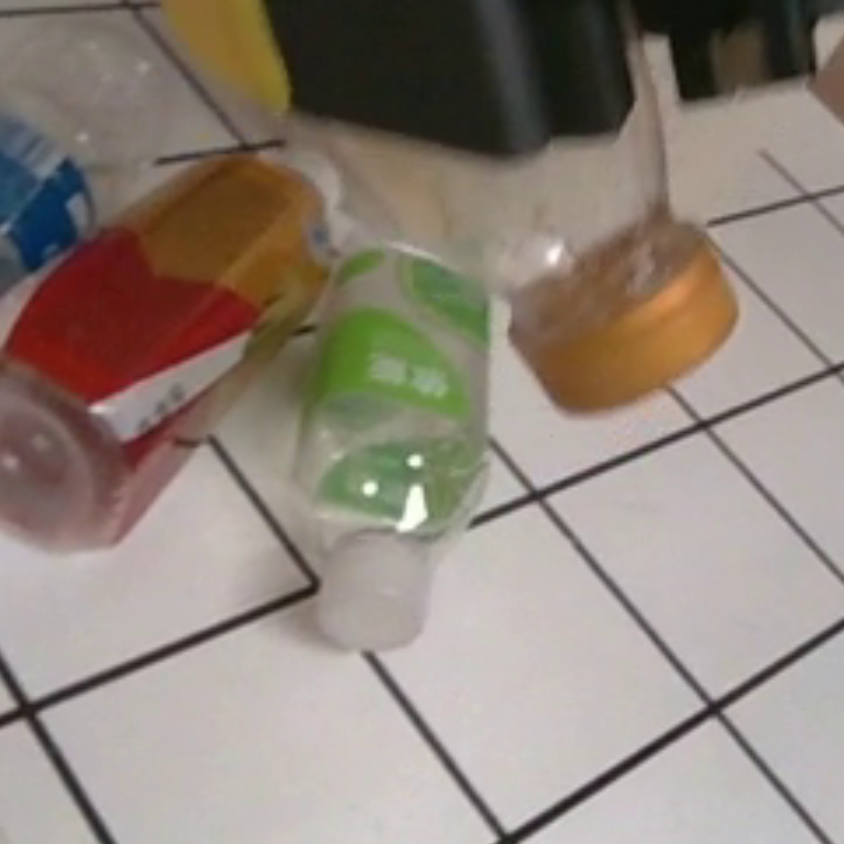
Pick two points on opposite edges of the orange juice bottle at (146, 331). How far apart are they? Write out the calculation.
Actual span ≈ 6.2 cm
Edge pixels: (72, 257), (223, 409)
Span in pixels = √((223 − 72)² + (409 − 257)²) = 214 px
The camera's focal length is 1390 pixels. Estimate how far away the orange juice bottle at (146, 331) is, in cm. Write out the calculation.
Depth = focal length × actual span / span in pixels = 1390 × 6.2 / 214 = 40.3 cm
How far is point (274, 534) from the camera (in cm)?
45.0
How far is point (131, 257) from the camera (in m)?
0.415
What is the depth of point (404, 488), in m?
0.430
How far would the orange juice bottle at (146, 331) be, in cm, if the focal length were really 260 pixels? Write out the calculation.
Depth = focal length × actual span / span in pixels = 260 × 6.2 / 214 = 7.5 cm
